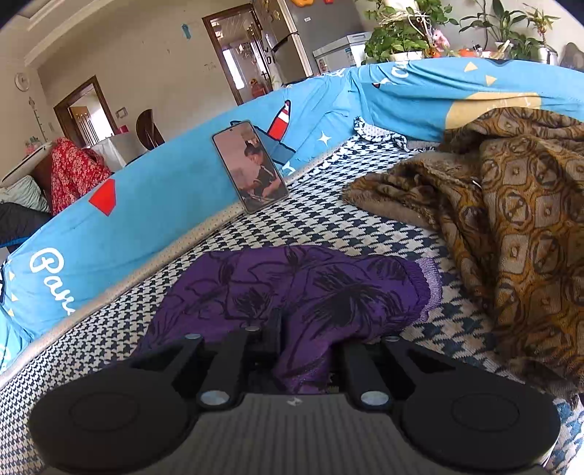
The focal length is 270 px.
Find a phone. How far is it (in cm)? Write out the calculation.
Location: (258, 183)
Edges: (229, 176), (268, 156)
Apparent span = √((268 − 229)² + (176 − 156)²) = 44 px
Actual span ≈ 7.4 cm
Depth = focal length × actual span / apparent span = 270 × 7.4 / 44 = 45.4 cm
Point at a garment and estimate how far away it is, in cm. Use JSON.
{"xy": [77, 170], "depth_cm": 98.9}
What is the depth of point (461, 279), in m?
0.203
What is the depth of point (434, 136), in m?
0.409
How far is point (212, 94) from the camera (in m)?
3.232
